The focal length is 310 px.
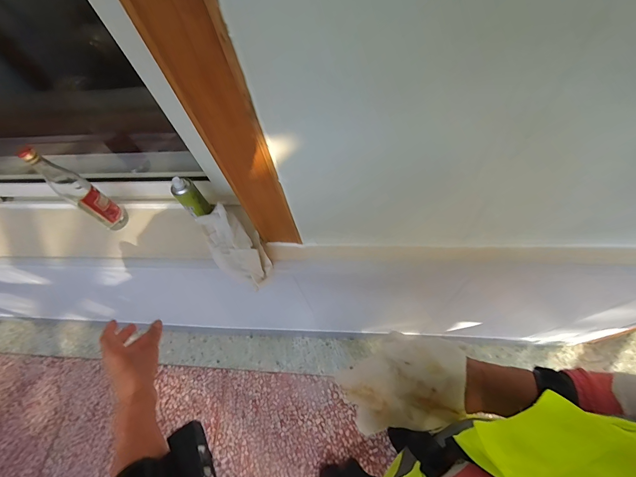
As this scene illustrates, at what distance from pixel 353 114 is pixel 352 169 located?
6.07 inches

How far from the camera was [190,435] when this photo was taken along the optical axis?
33.6 centimetres

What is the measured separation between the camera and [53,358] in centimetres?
156.0

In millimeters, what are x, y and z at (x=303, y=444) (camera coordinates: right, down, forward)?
(-56, 832, 1243)

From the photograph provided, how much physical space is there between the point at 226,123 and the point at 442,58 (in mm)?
405

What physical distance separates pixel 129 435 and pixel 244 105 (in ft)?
1.351

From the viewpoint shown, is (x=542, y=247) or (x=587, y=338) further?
(x=587, y=338)

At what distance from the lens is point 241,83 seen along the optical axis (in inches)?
14.65

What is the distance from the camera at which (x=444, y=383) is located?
0.373 meters

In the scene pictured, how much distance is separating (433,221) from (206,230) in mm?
581

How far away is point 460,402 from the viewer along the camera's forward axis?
366 millimetres

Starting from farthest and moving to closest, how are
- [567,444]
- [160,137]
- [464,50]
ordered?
[160,137]
[464,50]
[567,444]

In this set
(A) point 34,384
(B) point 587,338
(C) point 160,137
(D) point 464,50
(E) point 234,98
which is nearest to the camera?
(E) point 234,98

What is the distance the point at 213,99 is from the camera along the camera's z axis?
39.2cm

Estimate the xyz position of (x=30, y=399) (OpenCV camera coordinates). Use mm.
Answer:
(-1377, 769, 1479)

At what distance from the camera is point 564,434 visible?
20.6 cm

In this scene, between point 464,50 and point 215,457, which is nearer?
point 464,50

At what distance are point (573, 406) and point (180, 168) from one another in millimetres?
1075

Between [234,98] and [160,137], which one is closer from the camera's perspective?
[234,98]

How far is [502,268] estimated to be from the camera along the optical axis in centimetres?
87.5

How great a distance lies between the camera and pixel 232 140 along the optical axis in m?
0.455

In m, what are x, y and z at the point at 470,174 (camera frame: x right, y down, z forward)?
(0.320, -0.134, 0.644)

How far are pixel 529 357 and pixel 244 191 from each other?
143.2 cm
